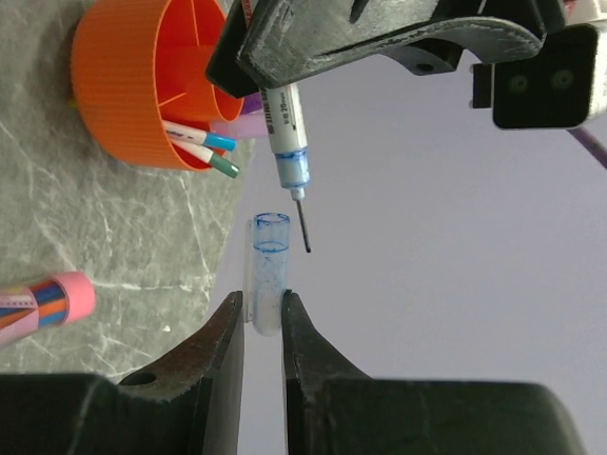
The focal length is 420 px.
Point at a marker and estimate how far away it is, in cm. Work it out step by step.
Position in the image: (202, 153)
Endpoints: (182, 141), (237, 174)
Apparent size = sqrt((237 - 182)^2 + (174 - 141)^2) = 64 px
Real size ≈ 5.9 cm
Distance from the camera = focal length * real size / apparent size = 420 * 5.9 / 64 = 38.7 cm
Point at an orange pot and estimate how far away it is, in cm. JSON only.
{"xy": [141, 52], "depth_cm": 29.2}
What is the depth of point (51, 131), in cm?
33.6
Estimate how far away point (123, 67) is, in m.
0.299
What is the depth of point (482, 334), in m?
0.514
